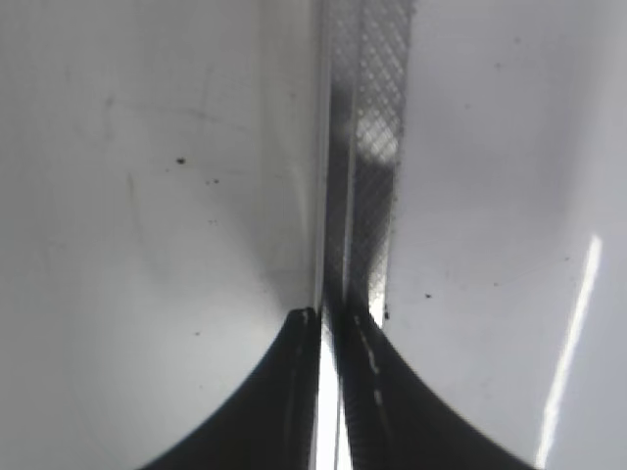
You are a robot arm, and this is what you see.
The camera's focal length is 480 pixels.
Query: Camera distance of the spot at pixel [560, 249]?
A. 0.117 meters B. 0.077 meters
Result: A. 0.117 meters
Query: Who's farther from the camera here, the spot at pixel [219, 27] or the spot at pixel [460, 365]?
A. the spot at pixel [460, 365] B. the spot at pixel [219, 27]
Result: A. the spot at pixel [460, 365]
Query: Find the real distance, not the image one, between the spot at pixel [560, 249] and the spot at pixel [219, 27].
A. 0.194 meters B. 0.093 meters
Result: B. 0.093 meters
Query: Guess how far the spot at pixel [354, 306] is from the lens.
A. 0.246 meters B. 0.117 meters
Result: B. 0.117 meters
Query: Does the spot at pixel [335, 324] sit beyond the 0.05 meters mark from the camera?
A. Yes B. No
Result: A. Yes
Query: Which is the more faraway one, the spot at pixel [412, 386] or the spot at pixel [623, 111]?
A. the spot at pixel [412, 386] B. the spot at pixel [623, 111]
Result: B. the spot at pixel [623, 111]
